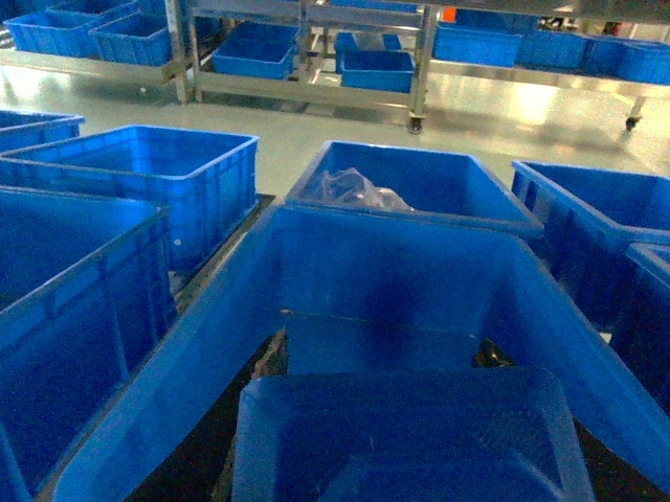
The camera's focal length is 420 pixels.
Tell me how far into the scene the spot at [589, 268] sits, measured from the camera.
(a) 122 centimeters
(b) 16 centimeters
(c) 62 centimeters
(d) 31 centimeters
c
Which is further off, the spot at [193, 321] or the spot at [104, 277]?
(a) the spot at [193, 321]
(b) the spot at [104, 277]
b
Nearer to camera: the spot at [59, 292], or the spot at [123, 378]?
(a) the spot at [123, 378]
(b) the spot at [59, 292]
b
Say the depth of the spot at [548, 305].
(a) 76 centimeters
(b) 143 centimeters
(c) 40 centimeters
c
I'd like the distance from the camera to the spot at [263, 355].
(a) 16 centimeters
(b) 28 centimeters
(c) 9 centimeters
c
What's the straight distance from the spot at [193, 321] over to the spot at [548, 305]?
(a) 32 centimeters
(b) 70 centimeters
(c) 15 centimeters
a
